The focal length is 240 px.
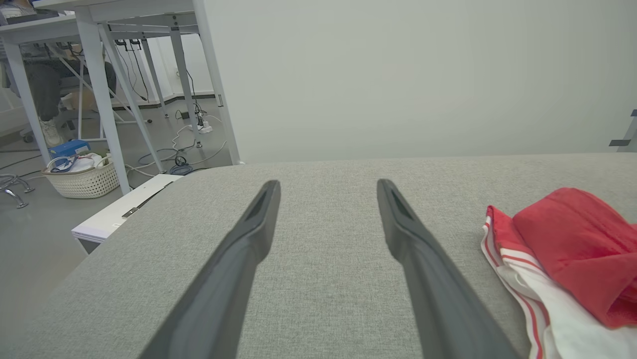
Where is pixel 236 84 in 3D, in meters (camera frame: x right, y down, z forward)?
(-0.228, -0.240, 0.672)

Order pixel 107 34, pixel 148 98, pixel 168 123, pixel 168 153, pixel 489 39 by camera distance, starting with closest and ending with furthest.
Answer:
pixel 489 39, pixel 107 34, pixel 168 153, pixel 168 123, pixel 148 98

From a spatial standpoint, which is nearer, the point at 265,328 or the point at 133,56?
the point at 265,328

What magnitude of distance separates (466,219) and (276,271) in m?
0.240

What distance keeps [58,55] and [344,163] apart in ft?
8.312

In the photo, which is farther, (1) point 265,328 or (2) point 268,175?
(2) point 268,175

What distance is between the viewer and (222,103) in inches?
27.64

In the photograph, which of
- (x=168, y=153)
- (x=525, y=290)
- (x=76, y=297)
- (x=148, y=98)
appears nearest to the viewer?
(x=525, y=290)

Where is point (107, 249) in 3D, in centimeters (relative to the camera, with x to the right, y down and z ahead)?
(-29.3, 11.0, 32.6)

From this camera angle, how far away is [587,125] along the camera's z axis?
25.12 inches

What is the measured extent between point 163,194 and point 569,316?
1.843 feet

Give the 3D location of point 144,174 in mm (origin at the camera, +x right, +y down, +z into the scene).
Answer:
(-954, 23, 1310)

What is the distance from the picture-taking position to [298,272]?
10.07 inches

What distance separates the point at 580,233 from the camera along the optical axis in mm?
193

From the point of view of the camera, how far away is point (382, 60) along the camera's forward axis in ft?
1.989

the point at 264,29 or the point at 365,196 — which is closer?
the point at 365,196

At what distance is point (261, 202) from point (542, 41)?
2.594ft

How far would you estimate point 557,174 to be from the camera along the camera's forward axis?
1.256 feet

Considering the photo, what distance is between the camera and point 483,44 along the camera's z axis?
22.33 inches

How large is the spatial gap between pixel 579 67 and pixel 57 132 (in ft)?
10.263

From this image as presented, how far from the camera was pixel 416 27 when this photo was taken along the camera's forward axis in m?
0.564

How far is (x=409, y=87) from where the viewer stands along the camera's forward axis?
2.076 ft

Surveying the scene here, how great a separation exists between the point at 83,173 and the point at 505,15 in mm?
1639
